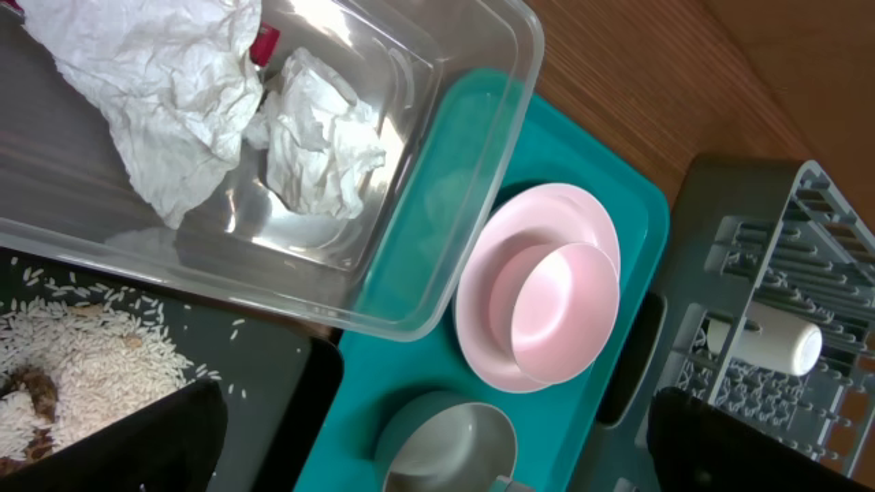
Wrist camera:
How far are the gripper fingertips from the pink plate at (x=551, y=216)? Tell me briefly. Roughly 31.7 cm.
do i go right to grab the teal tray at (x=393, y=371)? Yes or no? No
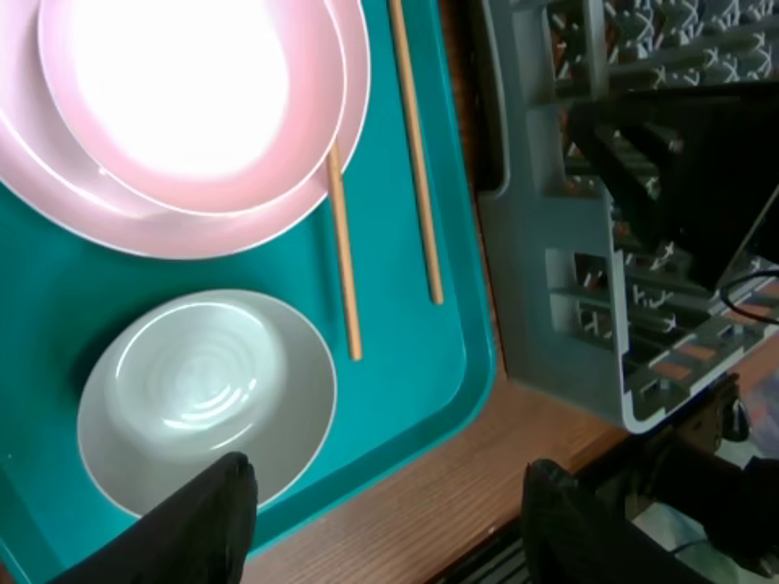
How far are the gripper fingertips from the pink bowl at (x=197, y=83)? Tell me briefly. Roughly 22.5 cm.
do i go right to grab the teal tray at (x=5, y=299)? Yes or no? No
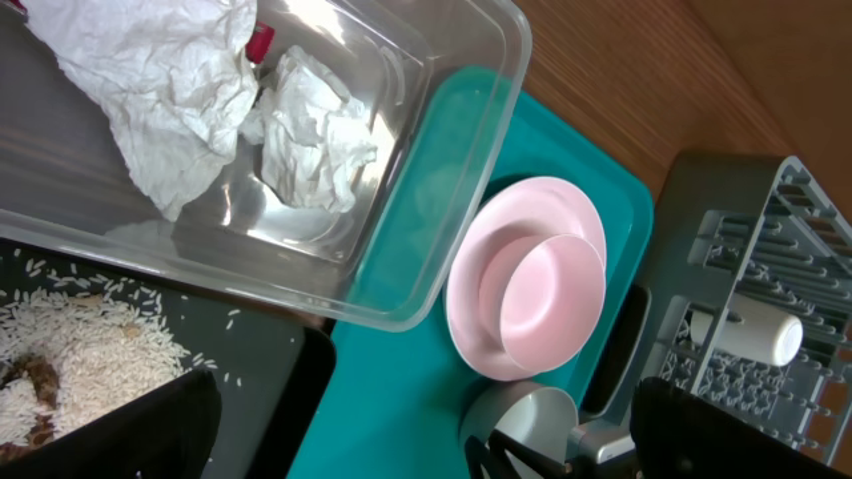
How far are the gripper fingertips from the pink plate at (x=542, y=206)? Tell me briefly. Roughly 32.1 cm.
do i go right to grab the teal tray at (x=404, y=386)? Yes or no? No
